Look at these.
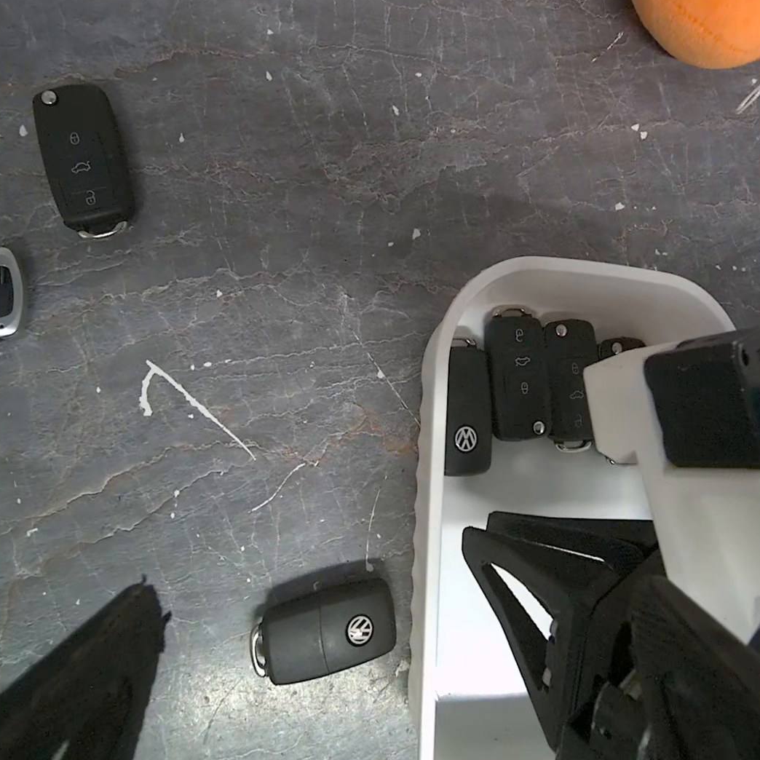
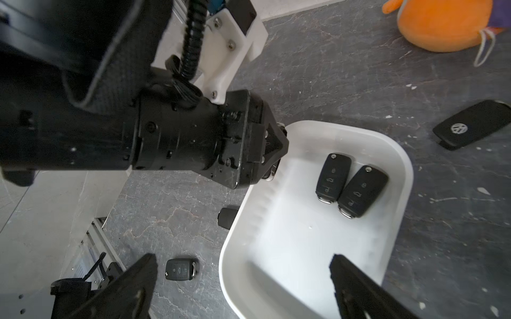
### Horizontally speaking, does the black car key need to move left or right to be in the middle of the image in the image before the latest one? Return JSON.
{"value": "right"}

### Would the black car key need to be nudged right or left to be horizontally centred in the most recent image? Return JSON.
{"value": "left"}

